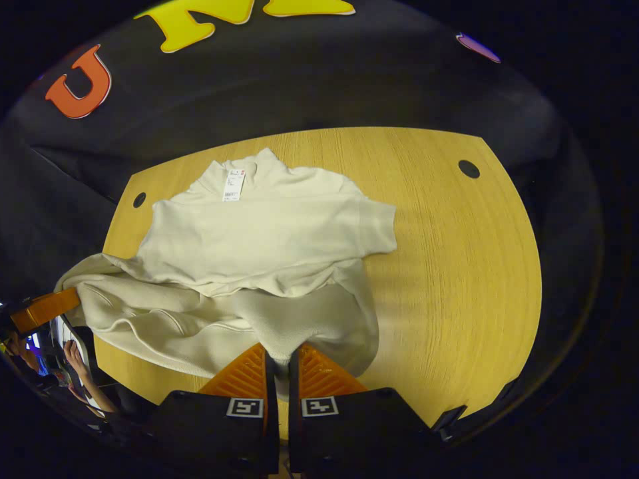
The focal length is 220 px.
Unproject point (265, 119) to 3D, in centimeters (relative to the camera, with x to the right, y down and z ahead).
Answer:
(-11.3, -32.5, 41.4)

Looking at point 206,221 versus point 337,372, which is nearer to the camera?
point 337,372

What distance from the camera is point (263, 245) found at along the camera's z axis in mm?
343

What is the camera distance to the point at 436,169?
0.401 m

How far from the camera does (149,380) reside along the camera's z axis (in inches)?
10.12

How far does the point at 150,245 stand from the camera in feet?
1.108

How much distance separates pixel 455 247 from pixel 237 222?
40.4 centimetres

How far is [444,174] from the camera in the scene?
1.292ft

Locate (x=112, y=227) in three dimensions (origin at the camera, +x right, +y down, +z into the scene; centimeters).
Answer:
(-66.6, -5.3, 43.9)

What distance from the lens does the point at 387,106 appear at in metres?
0.380

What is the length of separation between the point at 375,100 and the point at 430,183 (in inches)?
9.33

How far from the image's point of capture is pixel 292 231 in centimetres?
34.8

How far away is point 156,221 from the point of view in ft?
1.192

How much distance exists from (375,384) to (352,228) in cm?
28.8

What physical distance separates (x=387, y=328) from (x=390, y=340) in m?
0.022

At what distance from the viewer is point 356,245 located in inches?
12.85

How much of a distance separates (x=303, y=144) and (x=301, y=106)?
10.8cm

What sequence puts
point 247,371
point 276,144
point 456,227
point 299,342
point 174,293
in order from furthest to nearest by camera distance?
point 276,144 > point 456,227 > point 174,293 > point 299,342 > point 247,371

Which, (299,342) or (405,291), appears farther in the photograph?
(405,291)

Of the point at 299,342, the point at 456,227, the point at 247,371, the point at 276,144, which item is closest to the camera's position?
the point at 247,371

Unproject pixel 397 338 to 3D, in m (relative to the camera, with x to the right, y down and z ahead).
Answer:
(0.126, 0.168, 0.277)

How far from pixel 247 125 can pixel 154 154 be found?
32.3cm

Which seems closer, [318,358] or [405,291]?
[318,358]
